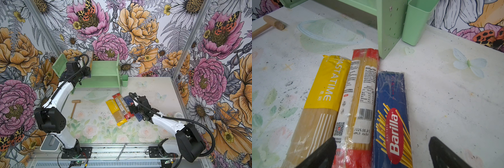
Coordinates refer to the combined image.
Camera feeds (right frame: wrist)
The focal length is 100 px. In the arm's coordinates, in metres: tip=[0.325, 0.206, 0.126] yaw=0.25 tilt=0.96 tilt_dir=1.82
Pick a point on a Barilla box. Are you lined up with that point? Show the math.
Barilla box: at (391, 115)
Spot straight below the gripper: (381, 142)
Error right in the picture ≈ 0.021 m
Error up in the picture ≈ 0.041 m
Picture right, in the arm's axes = (cos(yaw), sin(yaw)) = (cos(0.25), sin(0.25)) = (0.969, 0.247)
Picture up, in the arm's axes = (-sin(yaw), cos(yaw)) = (-0.247, 0.969)
Move = error right * picture right + error up * picture up = 0.021 * (0.969, 0.247) + 0.041 * (-0.247, 0.969) = (0.010, 0.045) m
Goal = tip + move = (0.325, 0.206) + (0.010, 0.045) = (0.335, 0.251) m
Distance to move = sqrt(0.010^2 + 0.045^2) = 0.046 m
Lined up (within 0.02 m)? 0.046 >= 0.02, so no
